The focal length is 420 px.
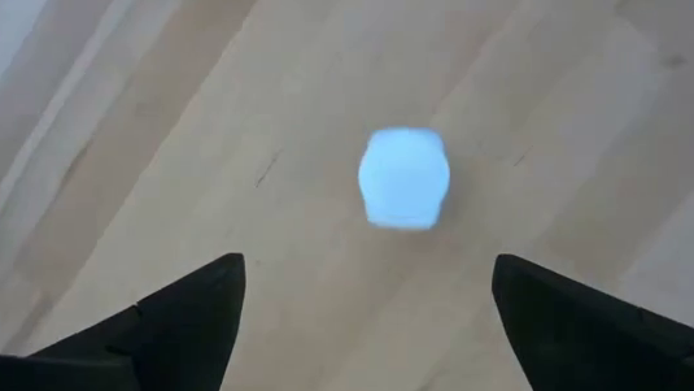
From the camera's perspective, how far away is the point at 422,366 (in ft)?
0.856

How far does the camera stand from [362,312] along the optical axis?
10.52 inches

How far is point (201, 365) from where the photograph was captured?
8.0 centimetres

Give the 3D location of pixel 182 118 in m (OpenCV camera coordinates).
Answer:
(-0.115, -0.053, 0.289)

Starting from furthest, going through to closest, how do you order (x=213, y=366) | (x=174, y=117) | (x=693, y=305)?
1. (x=174, y=117)
2. (x=693, y=305)
3. (x=213, y=366)

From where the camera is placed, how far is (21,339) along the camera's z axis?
304 mm

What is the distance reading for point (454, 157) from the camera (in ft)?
0.858

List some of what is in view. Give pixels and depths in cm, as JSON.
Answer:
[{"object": "pale round cap", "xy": [404, 178], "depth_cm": 18.4}]

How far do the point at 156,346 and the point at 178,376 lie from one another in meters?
0.011

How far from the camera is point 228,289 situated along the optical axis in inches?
3.67

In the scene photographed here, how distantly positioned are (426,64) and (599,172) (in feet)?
0.394

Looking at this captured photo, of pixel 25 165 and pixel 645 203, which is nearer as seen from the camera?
pixel 645 203

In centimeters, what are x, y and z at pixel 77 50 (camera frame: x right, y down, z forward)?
(-20.0, -10.7, 30.2)

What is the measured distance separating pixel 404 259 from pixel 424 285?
0.020 meters

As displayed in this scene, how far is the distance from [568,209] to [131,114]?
0.969 feet

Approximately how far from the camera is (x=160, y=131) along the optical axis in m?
0.291

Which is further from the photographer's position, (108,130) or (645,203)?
(108,130)

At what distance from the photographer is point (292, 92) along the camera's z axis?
27.8 cm
